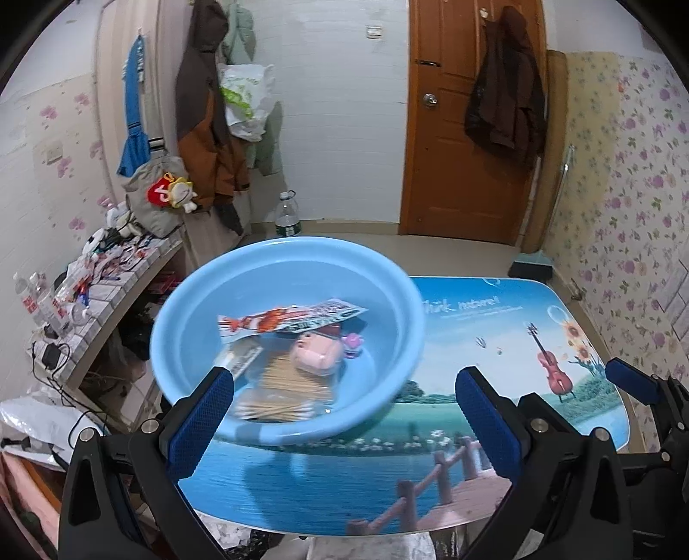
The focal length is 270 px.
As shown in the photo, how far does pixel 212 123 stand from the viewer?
74.6 centimetres

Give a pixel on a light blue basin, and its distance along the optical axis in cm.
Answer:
(390,302), 26.8 cm

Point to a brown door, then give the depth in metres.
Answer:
[457,142], 1.289 metres

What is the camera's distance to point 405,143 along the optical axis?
1.350 meters

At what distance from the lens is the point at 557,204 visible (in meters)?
1.187

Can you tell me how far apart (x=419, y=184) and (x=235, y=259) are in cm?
146.1

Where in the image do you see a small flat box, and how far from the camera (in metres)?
[241, 358], 0.243 metres

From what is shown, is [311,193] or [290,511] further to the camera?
[311,193]

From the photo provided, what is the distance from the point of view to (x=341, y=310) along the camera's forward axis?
29.8 centimetres

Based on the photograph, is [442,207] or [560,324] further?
[442,207]

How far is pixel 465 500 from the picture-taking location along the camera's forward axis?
0.535 feet

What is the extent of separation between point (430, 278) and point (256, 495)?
39.8cm

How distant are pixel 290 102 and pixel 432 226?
1.200m

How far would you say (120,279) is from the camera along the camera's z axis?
25.76 inches

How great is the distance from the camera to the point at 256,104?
2.777 feet

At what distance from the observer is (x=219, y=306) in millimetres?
298

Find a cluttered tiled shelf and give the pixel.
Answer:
(99,276)

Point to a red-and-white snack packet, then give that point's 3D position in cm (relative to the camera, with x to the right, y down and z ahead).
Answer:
(293, 319), at (-5.3, 2.9, 27.3)

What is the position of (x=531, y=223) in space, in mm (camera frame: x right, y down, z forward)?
(1280, -467, 1441)

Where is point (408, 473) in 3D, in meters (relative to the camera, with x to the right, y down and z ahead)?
(0.058, 0.163, 0.193)

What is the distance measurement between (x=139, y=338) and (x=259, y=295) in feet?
2.753

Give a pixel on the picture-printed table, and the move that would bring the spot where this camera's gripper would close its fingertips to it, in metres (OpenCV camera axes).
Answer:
(495,328), offset (0.219, 0.017, 0.205)

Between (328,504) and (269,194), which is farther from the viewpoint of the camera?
(269,194)
